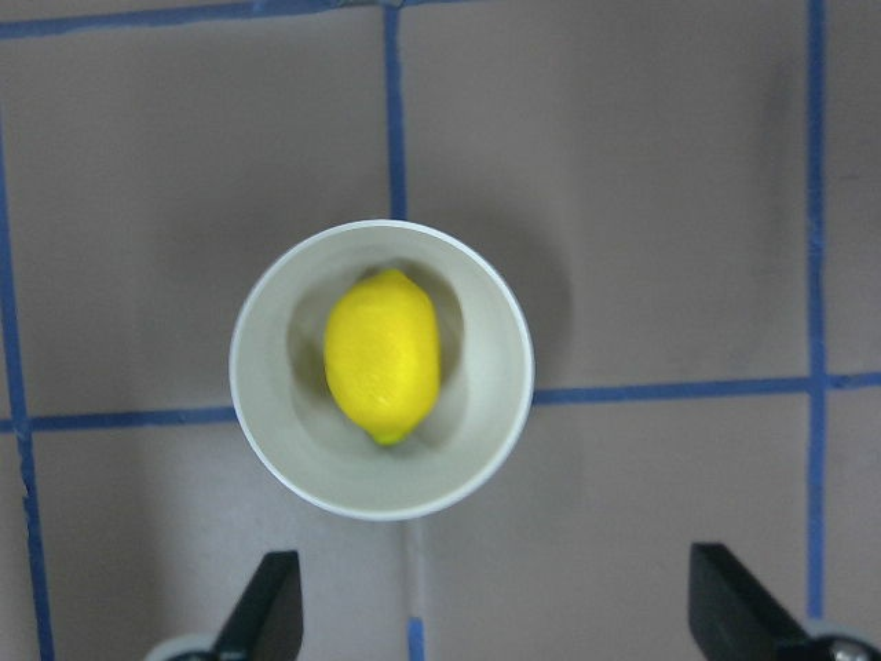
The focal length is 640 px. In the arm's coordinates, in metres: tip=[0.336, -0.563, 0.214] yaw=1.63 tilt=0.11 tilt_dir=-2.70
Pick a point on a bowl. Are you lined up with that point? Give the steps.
Bowl: pixel (322, 457)
Spot straight below the gripper: (481, 432)
Offset right in the image ≈ -0.090 m
Offset up in the image ≈ -0.014 m
Image right, in the arm's axes = (cos(yaw), sin(yaw)) = (cos(1.63), sin(1.63)) = (-0.059, 0.998)
Image up, in the arm's axes = (-sin(yaw), cos(yaw)) = (-0.998, -0.059)
Move = offset right × image right + offset up × image up = -0.090 × (-0.059, 0.998) + (-0.014) × (-0.998, -0.059) = (0.019, -0.089) m
New position = tip + move = (0.336, -0.563) + (0.019, -0.089) = (0.355, -0.652) m
Distance to move = √(0.019² + (-0.089)²) = 0.091 m
Lined up (within 0.02 m)? 0.091 ≥ 0.02, so no
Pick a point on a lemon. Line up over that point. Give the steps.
Lemon: pixel (380, 333)
Spot straight below the gripper: (481, 432)
Offset right in the image ≈ -0.053 m
Offset up in the image ≈ 0.055 m
Image right, in the arm's axes = (cos(yaw), sin(yaw)) = (cos(1.63), sin(1.63)) = (-0.059, 0.998)
Image up, in the arm's axes = (-sin(yaw), cos(yaw)) = (-0.998, -0.059)
Move = offset right × image right + offset up × image up = -0.053 × (-0.059, 0.998) + 0.055 × (-0.998, -0.059) = (-0.052, -0.056) m
New position = tip + move = (0.336, -0.563) + (-0.052, -0.056) = (0.284, -0.619) m
Distance to move = √((-0.052)² + (-0.056)²) = 0.076 m
Already lined up (within 0.02 m)? 0.076 ≥ 0.02, so no
